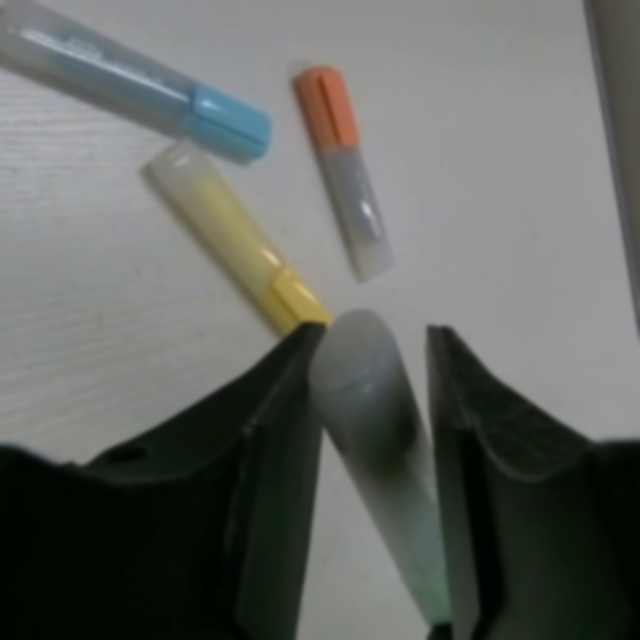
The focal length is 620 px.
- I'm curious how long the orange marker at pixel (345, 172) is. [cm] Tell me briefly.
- Approximately 11.8 cm.
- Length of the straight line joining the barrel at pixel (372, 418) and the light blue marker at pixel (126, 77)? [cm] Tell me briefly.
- Just about 19.6 cm.
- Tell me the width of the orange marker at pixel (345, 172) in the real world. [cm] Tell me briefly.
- My estimate is 2.3 cm.
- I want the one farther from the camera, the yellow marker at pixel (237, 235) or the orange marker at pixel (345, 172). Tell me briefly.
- The orange marker lies farther out.
